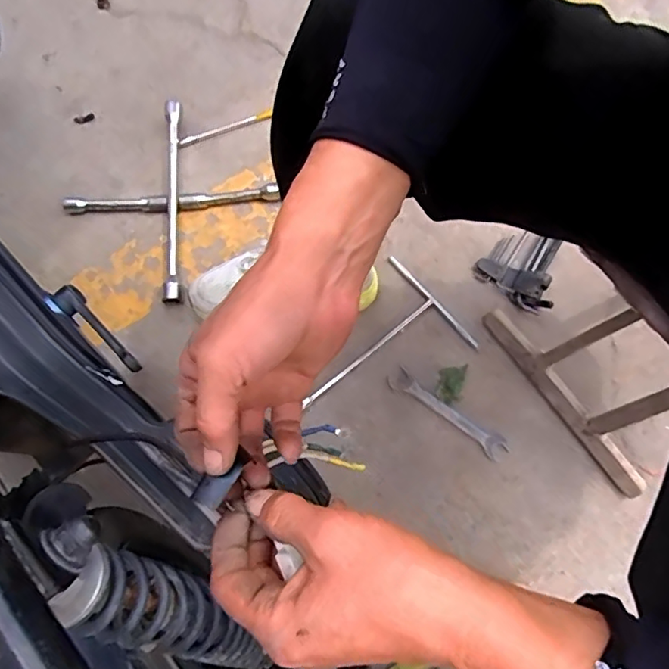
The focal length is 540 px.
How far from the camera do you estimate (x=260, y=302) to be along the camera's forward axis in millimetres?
265

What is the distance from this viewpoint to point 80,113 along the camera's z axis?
3.017 feet

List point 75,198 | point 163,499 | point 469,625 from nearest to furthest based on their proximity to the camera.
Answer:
point 469,625 → point 163,499 → point 75,198

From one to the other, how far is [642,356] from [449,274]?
0.30m

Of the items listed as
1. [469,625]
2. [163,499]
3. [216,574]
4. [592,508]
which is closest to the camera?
[469,625]

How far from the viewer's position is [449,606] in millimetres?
231

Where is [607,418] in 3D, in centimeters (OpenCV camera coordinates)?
(36.2, 11.1, 71.4)

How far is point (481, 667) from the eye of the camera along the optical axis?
0.23 metres

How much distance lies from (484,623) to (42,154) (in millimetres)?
952

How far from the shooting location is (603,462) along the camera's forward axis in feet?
2.41

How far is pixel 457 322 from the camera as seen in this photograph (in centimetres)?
80.9

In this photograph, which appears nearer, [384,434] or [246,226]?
[384,434]

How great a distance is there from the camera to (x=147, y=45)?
0.98 m

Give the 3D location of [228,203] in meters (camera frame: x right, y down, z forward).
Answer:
(-0.171, -0.211, 0.868)

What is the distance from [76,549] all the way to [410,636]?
0.15 metres

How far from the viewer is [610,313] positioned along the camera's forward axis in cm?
81.4

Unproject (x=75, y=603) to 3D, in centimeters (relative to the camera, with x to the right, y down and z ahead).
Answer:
(-12.1, 12.5, 25.1)

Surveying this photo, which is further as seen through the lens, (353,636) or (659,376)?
(659,376)

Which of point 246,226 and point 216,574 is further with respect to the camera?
point 246,226

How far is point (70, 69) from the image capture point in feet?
3.11

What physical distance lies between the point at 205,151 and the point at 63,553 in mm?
773

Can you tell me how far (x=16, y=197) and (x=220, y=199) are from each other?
0.31 metres

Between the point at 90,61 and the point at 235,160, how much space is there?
34.0cm
